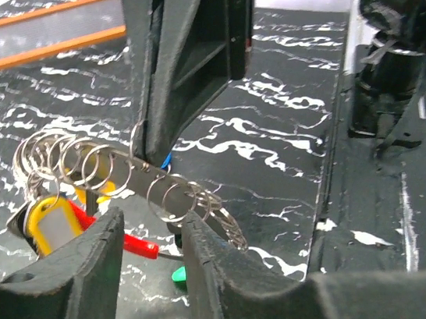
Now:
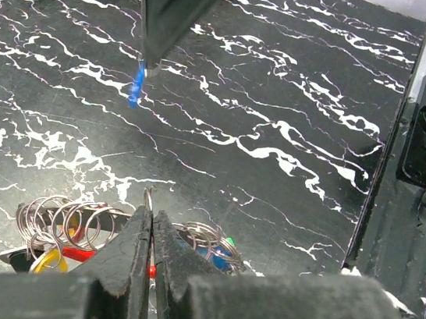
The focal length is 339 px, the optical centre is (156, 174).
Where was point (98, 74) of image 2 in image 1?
[69, 123]
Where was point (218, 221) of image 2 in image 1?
hidden
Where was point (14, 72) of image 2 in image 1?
out of view
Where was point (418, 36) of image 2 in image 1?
[340, 23]
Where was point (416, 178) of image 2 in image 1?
[365, 132]
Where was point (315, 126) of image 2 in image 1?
[264, 115]
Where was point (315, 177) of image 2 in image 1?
[273, 154]
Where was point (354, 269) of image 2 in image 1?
[328, 221]
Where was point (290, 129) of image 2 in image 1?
[243, 123]
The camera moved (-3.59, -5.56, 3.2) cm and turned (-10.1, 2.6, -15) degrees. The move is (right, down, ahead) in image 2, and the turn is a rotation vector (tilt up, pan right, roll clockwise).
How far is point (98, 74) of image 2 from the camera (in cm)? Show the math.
In image 1: (69, 123)
Lens distortion: small
Without the rotation = (69, 123) rotated by (10.1, -2.6, 15) degrees = (73, 35)
Disparity in y = 35 - 74 = -39 px
Pixels from centre = 35 - 174 = -139 px
Depth = (focal length * move down - pixels from centre * move ahead) / disparity = (339 * (-5.56) - (-139) * 3.2) / (-39) = (-1884.84 - (-444.8)) / (-39) = -1440.04 / (-39) = 36.9 cm
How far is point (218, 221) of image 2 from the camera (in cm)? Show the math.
In image 1: hidden, so can't triangulate
Depth by eye ~ 29.1 cm
